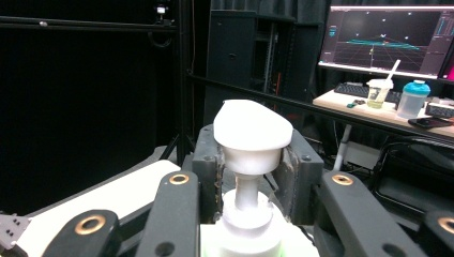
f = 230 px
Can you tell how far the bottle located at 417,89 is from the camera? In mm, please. Approximately 943 millimeters.
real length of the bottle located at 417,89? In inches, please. Approximately 6.4 inches.
